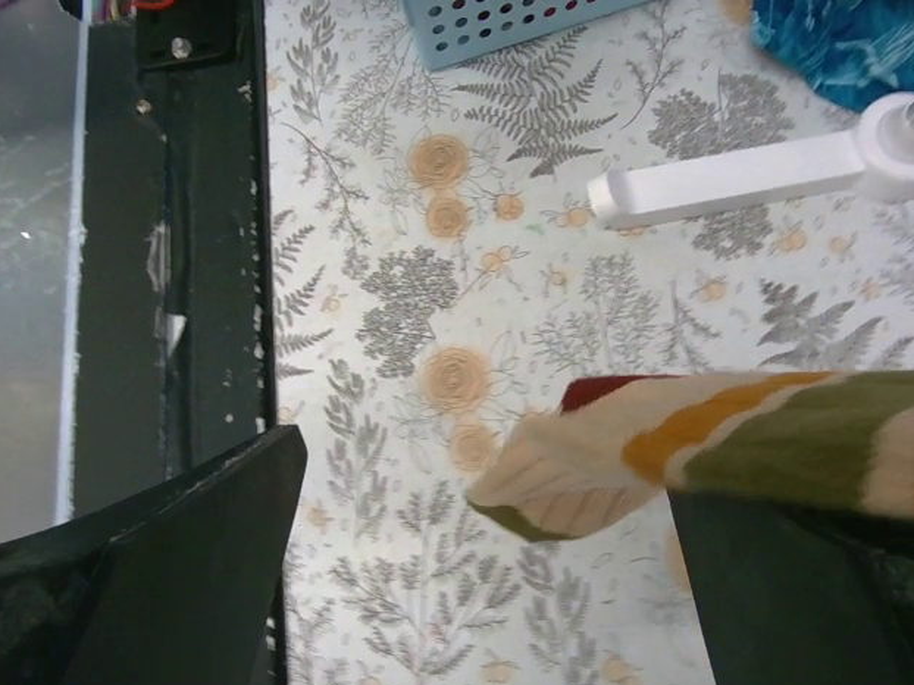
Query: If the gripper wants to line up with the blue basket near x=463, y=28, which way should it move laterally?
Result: Left
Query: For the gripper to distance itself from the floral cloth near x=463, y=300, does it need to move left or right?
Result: Right
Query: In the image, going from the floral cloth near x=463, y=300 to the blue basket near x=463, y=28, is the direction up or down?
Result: Up
